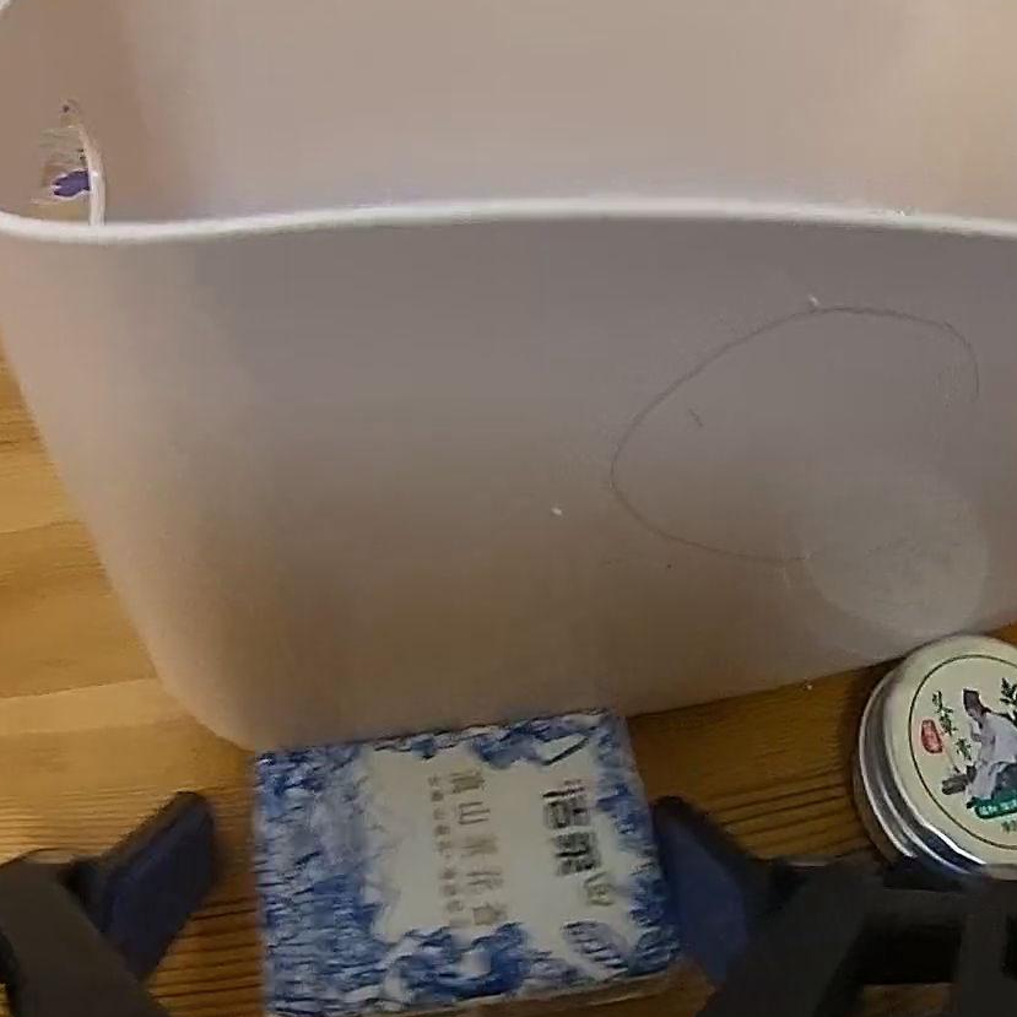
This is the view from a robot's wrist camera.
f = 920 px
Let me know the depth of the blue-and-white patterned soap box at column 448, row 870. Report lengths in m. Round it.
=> 0.14 m
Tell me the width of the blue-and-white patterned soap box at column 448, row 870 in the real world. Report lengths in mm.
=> 61 mm
